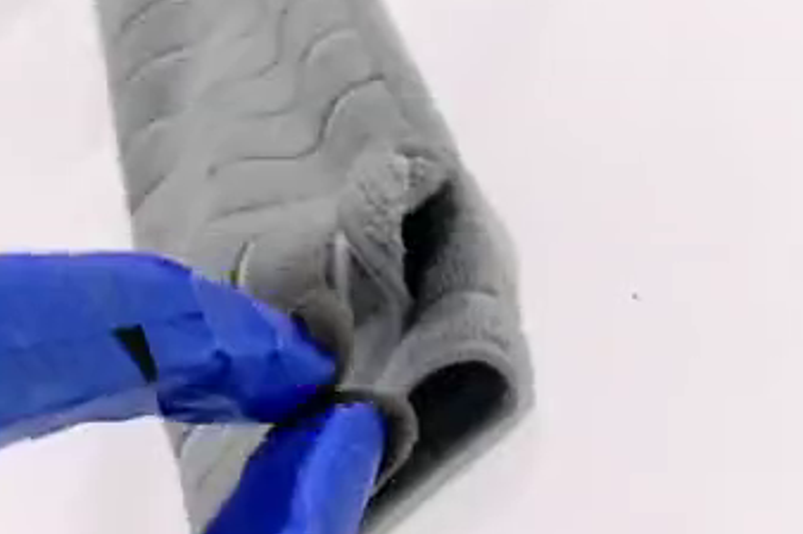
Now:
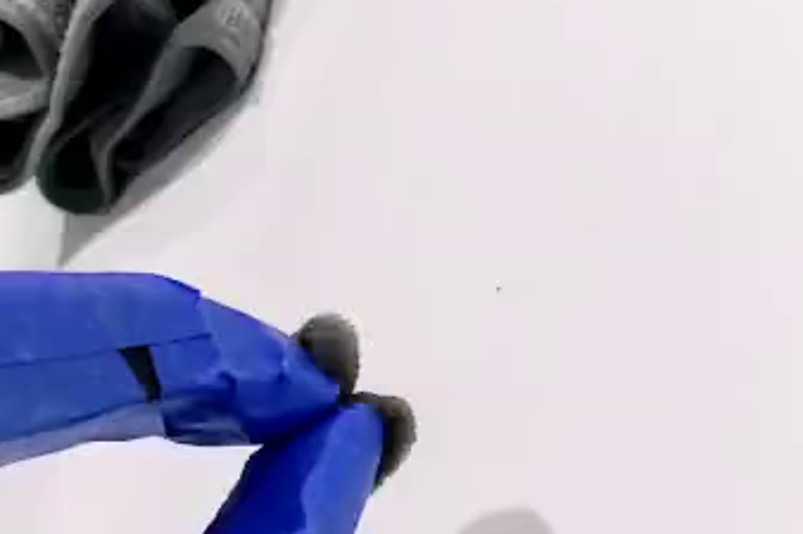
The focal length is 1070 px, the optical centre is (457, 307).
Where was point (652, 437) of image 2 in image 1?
[779, 492]
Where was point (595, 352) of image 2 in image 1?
[726, 403]
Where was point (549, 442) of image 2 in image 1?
[677, 481]
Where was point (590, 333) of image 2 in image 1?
[722, 384]
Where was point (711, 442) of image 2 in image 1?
out of view
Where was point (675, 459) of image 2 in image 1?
[801, 515]
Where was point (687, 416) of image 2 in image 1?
out of view
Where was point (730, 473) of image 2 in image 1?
out of view
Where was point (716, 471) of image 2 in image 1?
out of view
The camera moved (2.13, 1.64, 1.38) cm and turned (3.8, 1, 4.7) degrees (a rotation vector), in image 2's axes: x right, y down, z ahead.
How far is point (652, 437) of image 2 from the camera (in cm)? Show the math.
Same point in image 1: (779, 492)
Lens distortion: small
Without the rotation = (779, 492) rotated by (-3.8, -1, -4.7) degrees = (780, 538)
Shift in x = 780 - 652 = 128 px
Pixels from centre = 780 - 457 = 323 px
Depth = (focal length * move right - pixels from centre * move ahead) / shift = (1070 * 2.13 - 323 * 1.38) / 128 = (2279.1 - 445.74) / 128 = 1833.36 / 128 = 14.3 cm
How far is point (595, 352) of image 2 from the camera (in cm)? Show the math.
Same point in image 1: (726, 403)
Lens distortion: small
Without the rotation = (726, 403) rotated by (-3.8, -1, -4.7) degrees = (718, 453)
Shift in x = 718 - 595 = 123 px
Pixels from centre = 718 - 457 = 261 px
Depth = (focal length * move right - pixels from centre * move ahead) / shift = (1070 * 2.13 - 261 * 1.38) / 123 = (2279.1 - 360.18) / 123 = 1918.92 / 123 = 15.6 cm
